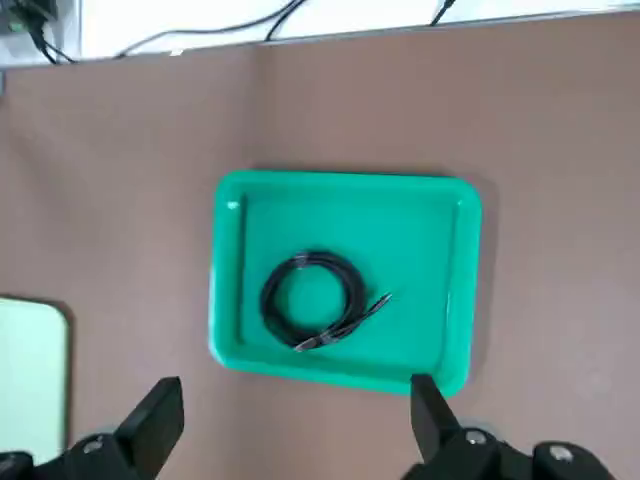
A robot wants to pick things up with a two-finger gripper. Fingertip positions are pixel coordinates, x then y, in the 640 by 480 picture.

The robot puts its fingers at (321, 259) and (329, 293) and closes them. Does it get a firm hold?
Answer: No

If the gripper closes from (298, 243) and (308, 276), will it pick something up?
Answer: Yes

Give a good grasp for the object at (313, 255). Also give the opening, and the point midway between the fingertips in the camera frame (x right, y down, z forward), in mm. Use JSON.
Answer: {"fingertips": [[326, 316], [347, 344]], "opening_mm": 45, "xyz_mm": [21, 116, 508]}

